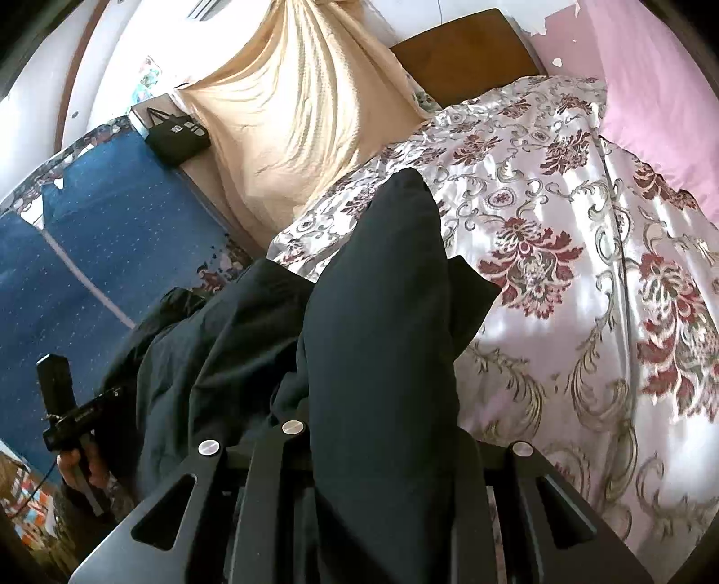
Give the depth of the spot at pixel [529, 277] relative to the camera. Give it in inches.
12.2 inches.
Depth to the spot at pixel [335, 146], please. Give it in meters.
1.121 meters.
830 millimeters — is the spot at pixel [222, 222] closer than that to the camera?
No.
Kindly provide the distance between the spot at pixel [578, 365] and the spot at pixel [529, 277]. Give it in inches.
5.6 inches.
